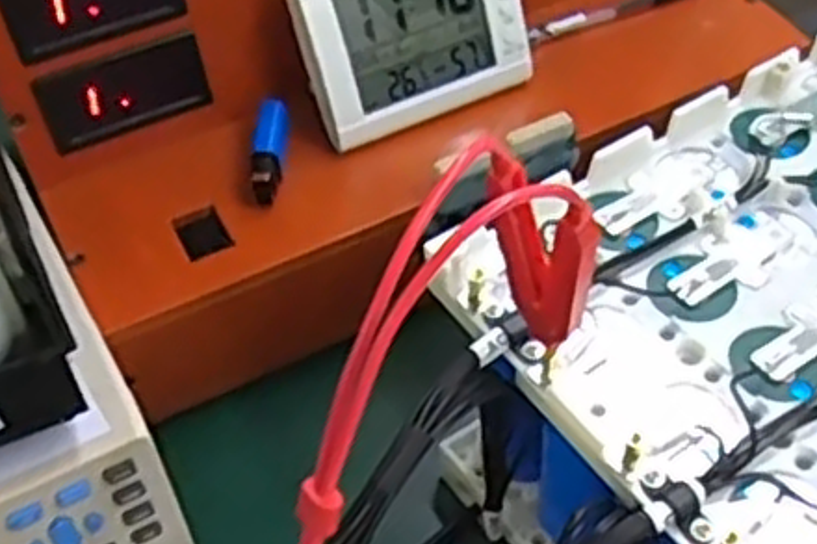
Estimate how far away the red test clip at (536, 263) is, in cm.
33.3
